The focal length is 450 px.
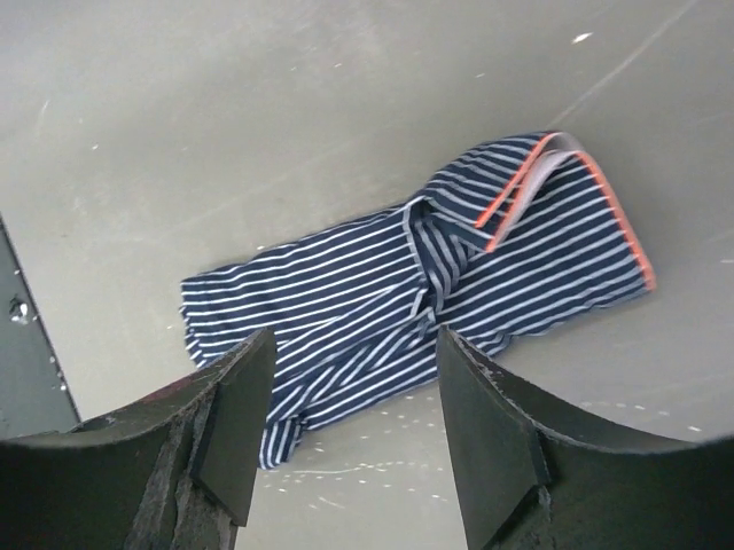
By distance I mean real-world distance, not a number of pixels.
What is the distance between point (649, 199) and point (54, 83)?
38.4cm

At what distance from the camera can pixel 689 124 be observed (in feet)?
0.712

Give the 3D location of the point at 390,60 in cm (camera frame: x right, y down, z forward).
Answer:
(1.3, -12.3, 25.1)

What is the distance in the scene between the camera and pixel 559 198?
0.217 meters

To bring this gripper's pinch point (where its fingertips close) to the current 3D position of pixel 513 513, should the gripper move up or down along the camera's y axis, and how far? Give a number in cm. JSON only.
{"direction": "down", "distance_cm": 2.0}

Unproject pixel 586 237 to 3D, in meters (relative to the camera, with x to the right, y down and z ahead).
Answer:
(0.105, -0.020, 0.213)

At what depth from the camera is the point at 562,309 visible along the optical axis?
221 millimetres

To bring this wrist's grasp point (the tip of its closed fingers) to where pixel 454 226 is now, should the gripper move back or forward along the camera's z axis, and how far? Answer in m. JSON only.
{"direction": "forward", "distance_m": 0.058}

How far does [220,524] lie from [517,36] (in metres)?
0.251

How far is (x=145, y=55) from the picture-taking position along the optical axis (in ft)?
0.952

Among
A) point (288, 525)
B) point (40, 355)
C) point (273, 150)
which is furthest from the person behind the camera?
point (40, 355)

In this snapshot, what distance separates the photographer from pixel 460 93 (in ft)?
0.797

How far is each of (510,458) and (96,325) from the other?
329mm

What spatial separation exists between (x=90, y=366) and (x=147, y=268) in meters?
0.091

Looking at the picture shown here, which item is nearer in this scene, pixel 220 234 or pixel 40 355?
pixel 220 234

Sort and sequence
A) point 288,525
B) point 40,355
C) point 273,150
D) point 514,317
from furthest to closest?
point 40,355 > point 288,525 > point 273,150 > point 514,317

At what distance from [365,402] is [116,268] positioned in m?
0.199

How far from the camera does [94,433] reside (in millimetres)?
66

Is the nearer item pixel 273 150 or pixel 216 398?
pixel 216 398

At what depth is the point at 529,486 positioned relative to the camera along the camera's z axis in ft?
0.225

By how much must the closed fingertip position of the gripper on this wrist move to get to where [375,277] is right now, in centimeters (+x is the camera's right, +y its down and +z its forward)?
(0.9, -2.1, 10.0)

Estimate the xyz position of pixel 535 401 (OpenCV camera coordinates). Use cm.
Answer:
(3.3, 2.4, 8.8)

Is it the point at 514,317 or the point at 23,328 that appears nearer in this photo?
the point at 514,317

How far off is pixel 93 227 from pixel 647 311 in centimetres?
35.2

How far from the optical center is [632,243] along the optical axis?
20.6 cm

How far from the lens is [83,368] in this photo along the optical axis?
0.329 metres

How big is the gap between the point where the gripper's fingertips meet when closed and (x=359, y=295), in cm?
10.4
